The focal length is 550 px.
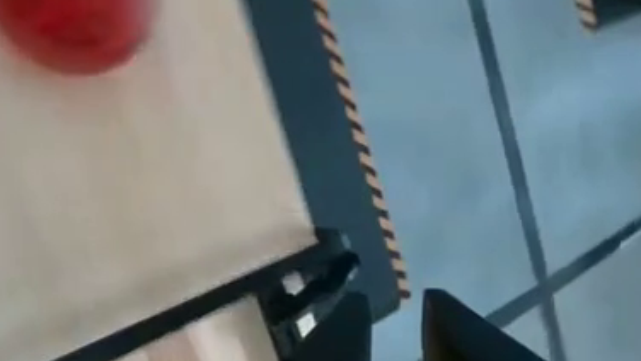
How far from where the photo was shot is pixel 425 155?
1.666m

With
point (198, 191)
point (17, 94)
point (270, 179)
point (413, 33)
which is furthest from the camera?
point (413, 33)

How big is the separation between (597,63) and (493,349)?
92.64 inches

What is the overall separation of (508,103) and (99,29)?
70.86 inches

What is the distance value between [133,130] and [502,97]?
5.695ft

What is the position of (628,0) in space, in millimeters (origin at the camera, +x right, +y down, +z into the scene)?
(1236, -720, 2202)

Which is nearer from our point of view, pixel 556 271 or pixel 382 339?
pixel 382 339

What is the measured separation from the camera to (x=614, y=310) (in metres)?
2.140

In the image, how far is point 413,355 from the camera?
1.622 m

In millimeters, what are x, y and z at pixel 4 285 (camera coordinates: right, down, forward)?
(-139, 46, 245)

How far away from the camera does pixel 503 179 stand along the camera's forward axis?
1835mm

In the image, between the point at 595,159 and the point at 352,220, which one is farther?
the point at 595,159

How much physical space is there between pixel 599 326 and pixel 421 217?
1.013 metres

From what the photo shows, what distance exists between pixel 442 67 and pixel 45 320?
5.248 feet

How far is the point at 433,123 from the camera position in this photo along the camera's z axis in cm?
169.0

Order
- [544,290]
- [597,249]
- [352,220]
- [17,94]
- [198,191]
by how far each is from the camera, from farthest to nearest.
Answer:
[597,249], [544,290], [352,220], [198,191], [17,94]

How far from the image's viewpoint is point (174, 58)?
11.32 inches

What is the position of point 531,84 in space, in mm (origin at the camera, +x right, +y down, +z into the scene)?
(736, -334, 1919)

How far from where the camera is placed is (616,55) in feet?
7.170

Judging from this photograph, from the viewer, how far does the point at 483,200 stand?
1785mm

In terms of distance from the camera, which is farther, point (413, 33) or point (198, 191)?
point (413, 33)

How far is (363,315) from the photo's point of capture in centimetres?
8.8

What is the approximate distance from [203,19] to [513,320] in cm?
180.2
